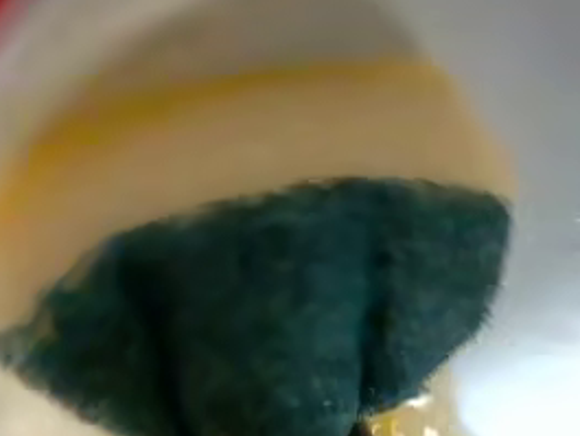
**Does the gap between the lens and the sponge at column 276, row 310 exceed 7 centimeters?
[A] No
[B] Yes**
B

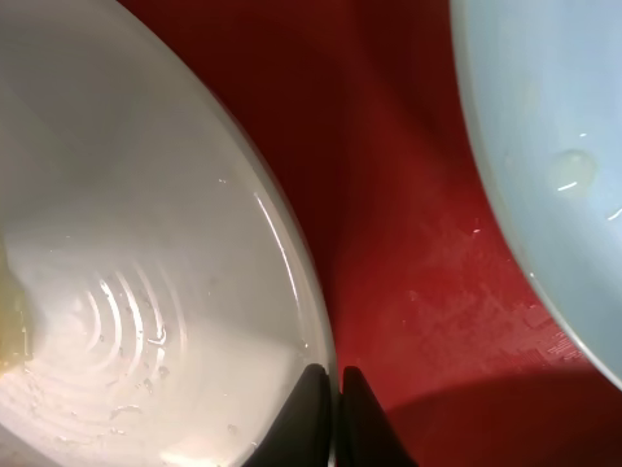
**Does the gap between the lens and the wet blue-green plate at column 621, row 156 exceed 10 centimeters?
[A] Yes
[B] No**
B

